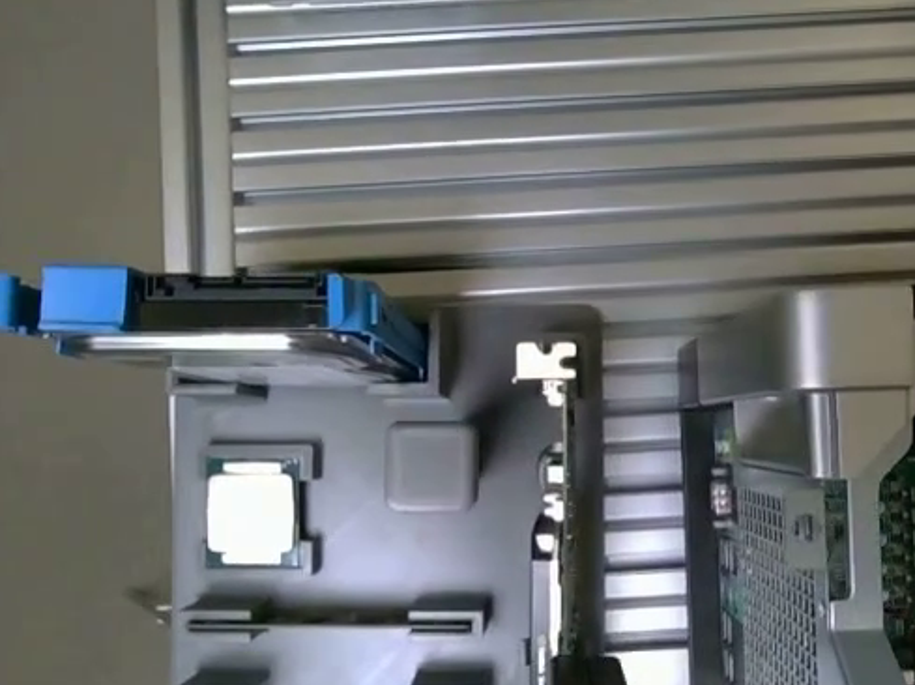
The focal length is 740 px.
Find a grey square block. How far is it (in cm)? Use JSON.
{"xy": [429, 453], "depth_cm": 23.2}
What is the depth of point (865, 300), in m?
0.208
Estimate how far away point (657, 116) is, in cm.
38.2
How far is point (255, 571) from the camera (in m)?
0.360
